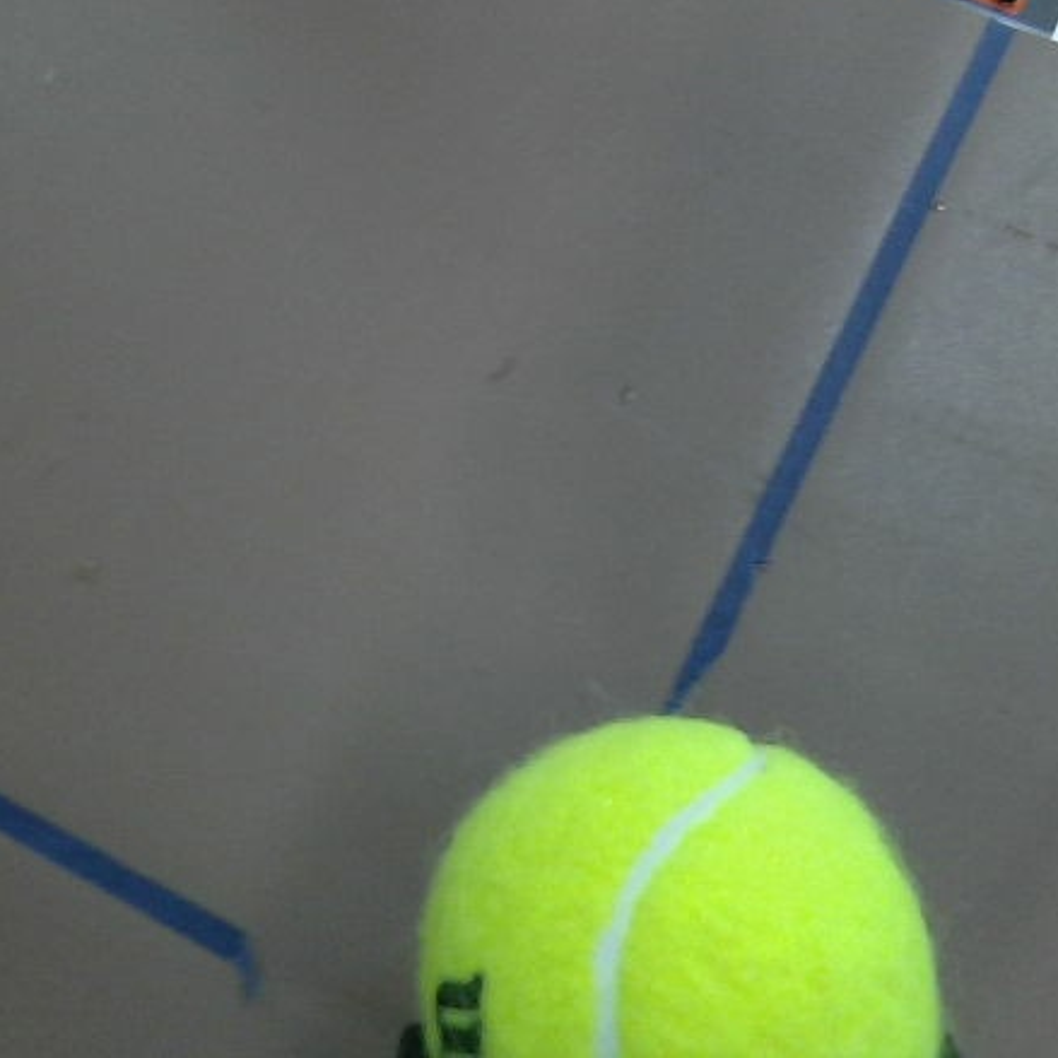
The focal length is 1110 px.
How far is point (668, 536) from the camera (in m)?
0.375
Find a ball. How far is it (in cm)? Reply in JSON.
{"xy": [666, 890], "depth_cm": 14.2}
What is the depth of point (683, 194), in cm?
40.6
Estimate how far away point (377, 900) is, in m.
0.352
